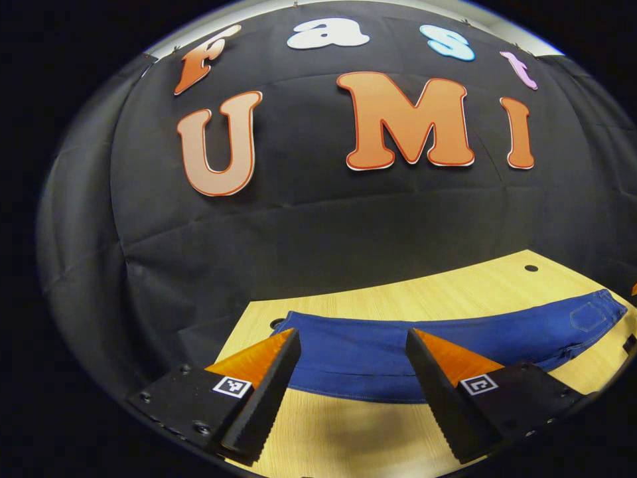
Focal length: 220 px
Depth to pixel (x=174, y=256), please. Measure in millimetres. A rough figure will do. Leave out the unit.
624
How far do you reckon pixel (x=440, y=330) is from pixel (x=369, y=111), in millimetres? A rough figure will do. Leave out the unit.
620
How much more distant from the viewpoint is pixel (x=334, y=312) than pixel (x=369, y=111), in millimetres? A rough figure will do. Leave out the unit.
161
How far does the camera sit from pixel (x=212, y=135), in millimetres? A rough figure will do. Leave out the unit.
496
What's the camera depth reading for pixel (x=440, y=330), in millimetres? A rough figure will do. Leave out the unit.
383
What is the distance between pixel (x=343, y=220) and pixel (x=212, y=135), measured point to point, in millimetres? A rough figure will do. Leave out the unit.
490
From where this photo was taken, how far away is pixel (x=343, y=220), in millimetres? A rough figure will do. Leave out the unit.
577
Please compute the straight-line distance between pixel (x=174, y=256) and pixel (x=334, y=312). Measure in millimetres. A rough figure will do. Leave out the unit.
584
